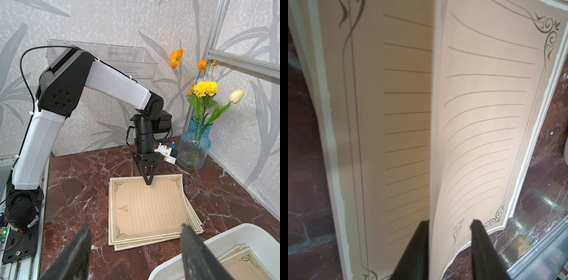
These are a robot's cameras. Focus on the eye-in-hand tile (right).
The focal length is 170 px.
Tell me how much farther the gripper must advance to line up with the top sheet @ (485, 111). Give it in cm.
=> 8 cm.
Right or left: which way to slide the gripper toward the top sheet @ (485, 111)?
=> Right.
